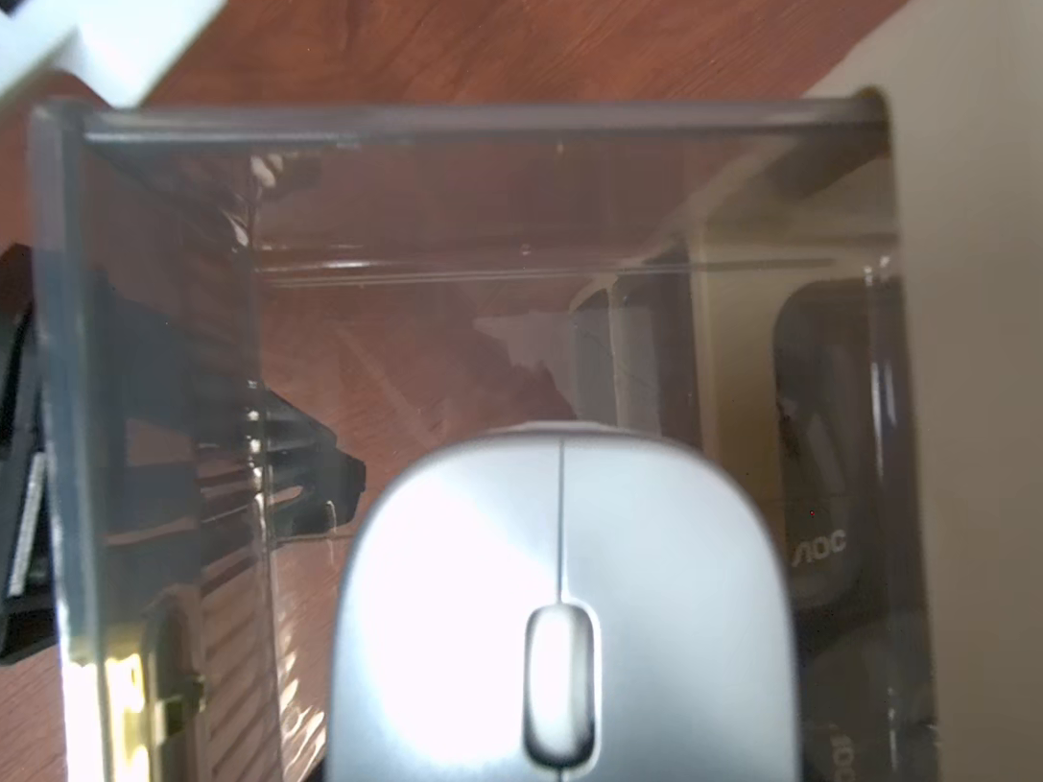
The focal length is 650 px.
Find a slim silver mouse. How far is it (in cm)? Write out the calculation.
Location: (564, 746)
Edge pixels: (330, 714), (796, 714)
Span in pixels = 796 - 330 = 466 px
True span ≈ 5.4 cm
Depth = focal length × true span / span in pixels = 650 × 5.4 / 466 = 7.5 cm
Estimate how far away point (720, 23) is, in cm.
32.7
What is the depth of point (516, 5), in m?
0.304
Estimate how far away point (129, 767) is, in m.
0.090
